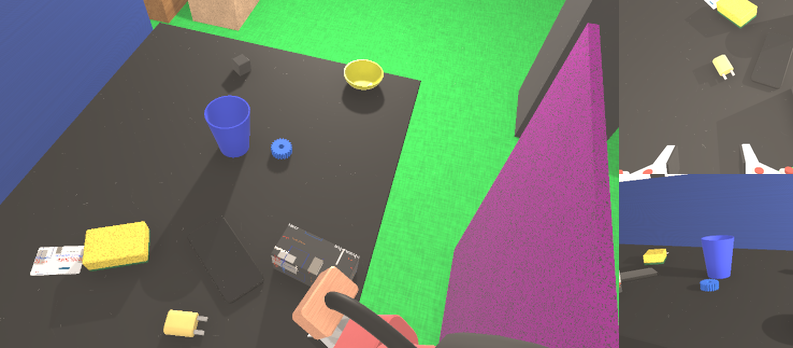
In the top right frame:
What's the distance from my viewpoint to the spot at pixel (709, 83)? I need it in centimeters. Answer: The camera is 42.0 cm from the spot at pixel (709, 83).
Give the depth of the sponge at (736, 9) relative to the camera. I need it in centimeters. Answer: It's roughly 46.4 cm from the lens.
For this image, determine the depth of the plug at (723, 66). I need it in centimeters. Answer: It's roughly 40.8 cm from the lens.
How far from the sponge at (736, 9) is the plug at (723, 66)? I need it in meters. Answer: Roughly 0.180 m in a straight line.
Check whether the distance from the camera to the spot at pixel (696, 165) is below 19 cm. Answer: Nope
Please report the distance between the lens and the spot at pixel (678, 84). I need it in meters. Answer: Maybe 0.434 m.
